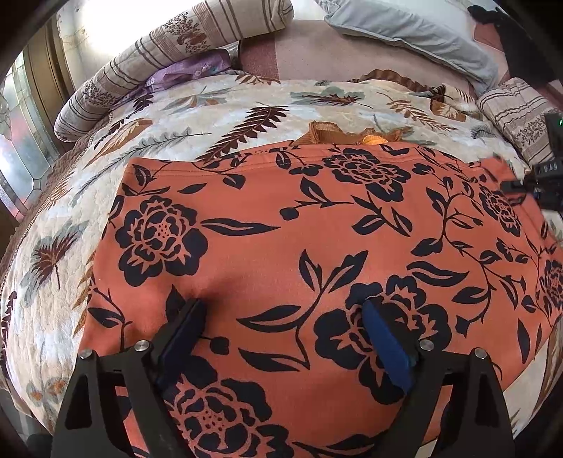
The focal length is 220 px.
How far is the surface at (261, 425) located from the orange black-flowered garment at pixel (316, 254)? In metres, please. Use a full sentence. The straight-line distance between the surface at (261, 425) and the orange black-flowered garment at pixel (316, 254) is 0.094 m.
